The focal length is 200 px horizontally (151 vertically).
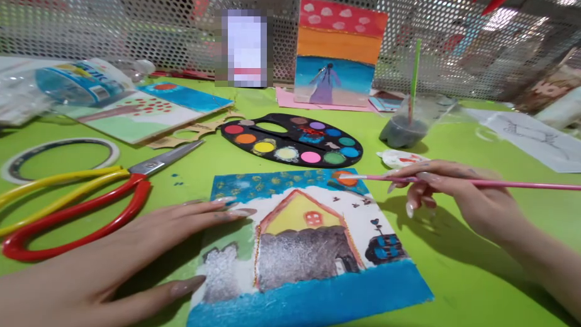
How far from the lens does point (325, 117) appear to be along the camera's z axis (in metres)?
0.378

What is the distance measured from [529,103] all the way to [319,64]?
2.196ft

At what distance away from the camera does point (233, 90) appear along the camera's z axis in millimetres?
437

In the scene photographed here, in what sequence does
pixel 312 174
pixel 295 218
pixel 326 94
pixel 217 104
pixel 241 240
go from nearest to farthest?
pixel 241 240 < pixel 295 218 < pixel 312 174 < pixel 217 104 < pixel 326 94

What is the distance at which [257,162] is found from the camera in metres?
0.263

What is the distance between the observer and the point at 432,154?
32.8 cm

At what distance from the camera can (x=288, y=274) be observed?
0.528ft

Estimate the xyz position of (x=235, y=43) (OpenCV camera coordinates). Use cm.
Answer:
(-12.1, -35.2, 44.6)

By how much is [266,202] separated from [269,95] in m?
0.335

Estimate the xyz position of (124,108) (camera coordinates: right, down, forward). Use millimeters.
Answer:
(-250, -111, 324)

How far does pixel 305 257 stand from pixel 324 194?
0.285 ft

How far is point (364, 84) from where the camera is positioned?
0.416m

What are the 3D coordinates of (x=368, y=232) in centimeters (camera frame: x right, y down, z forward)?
(7.8, 9.1, 19.4)

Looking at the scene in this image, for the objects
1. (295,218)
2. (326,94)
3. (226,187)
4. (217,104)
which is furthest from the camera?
(326,94)

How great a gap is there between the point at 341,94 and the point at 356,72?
64 millimetres

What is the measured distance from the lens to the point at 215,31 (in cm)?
41.0

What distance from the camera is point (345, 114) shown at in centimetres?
40.3

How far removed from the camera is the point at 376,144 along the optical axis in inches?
12.69

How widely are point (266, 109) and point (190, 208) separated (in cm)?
27.8

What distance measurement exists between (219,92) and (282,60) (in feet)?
0.560

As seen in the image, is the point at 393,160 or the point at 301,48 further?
the point at 301,48

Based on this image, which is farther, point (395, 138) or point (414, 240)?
point (395, 138)

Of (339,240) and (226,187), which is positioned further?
(226,187)
